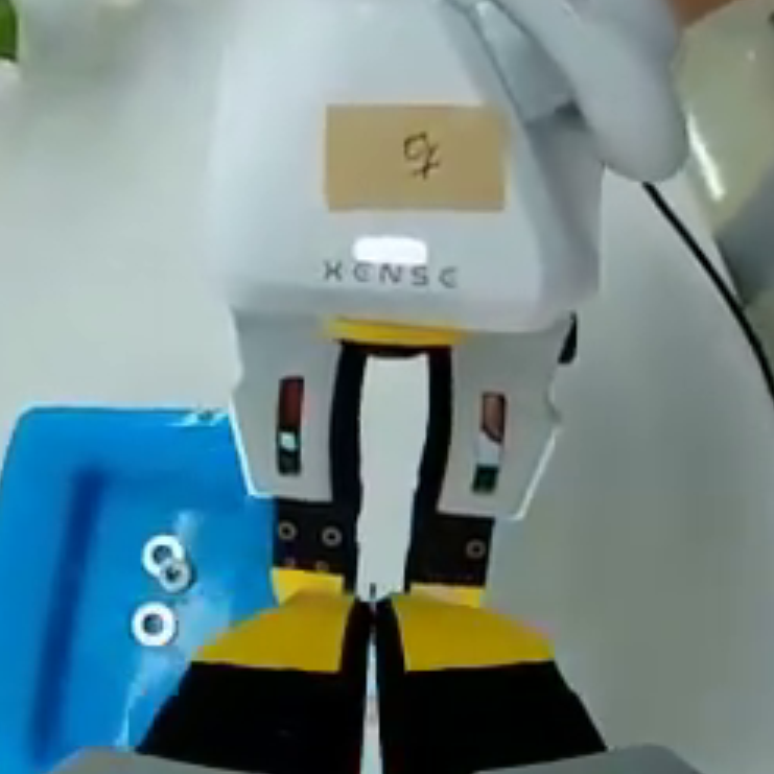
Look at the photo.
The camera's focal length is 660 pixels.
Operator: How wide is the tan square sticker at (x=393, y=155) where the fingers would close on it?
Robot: around 15 mm
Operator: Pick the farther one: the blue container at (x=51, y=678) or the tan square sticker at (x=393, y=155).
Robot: the blue container
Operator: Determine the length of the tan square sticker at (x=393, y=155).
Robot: around 26 mm
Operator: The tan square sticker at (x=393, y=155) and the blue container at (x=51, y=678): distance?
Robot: around 276 mm
